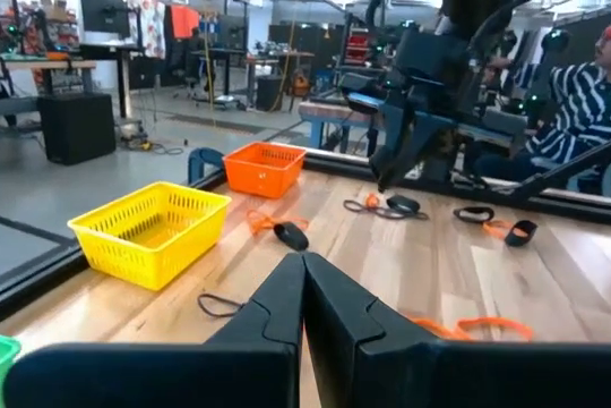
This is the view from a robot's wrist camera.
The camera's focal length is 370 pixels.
Question: To grab the yellow basket at <147, 234>, should the gripper move toward the left or right side of the image?
Answer: left

Question: To put the yellow basket at <147, 234> at the image centre by turning the camera, should the camera turn left or right?
Answer: left

